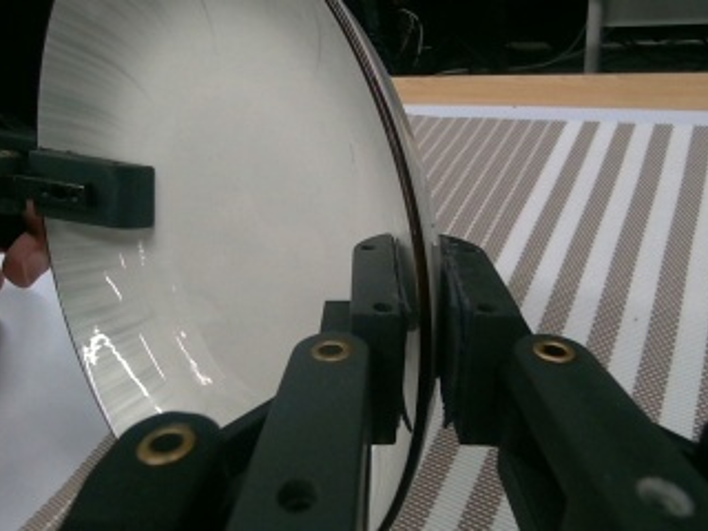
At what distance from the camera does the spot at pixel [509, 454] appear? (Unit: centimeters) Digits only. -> 7.1
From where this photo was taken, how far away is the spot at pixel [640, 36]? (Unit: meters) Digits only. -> 1.503
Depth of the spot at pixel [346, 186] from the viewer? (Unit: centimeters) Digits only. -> 12.6
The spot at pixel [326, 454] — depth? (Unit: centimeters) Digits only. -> 5.1
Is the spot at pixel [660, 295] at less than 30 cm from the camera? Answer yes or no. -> yes
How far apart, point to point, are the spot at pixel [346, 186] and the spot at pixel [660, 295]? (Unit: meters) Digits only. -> 0.176
